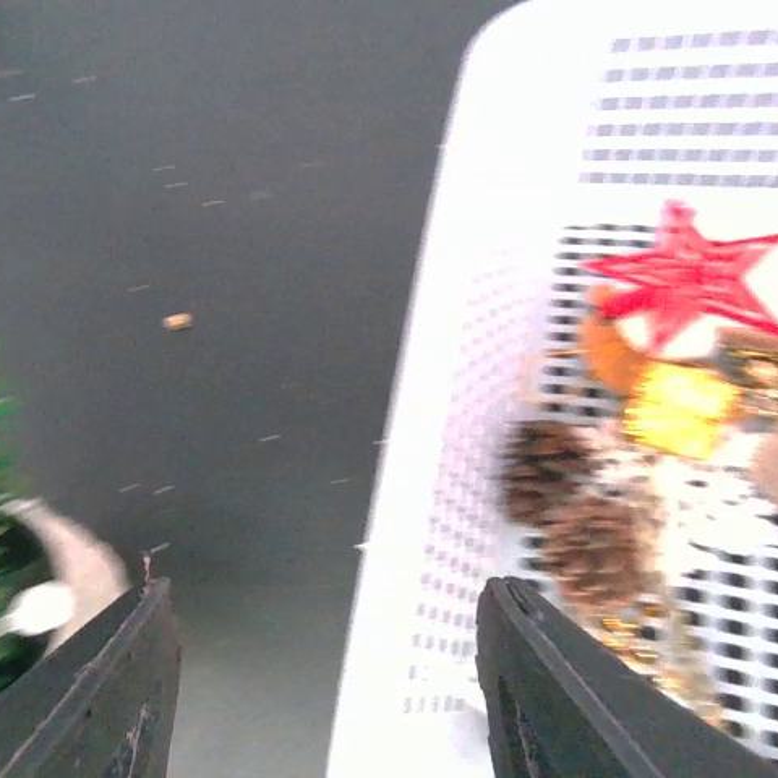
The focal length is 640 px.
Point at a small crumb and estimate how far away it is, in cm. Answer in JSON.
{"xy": [175, 323], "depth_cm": 39.4}
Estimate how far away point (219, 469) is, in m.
0.351
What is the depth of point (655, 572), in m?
0.255
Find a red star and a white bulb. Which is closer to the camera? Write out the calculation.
Red star: at (686, 276), depth ~ 28.9 cm
White bulb: at (46, 607), depth ~ 22.0 cm
Depths: 22.0 < 28.9
Answer: white bulb
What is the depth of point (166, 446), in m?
0.365
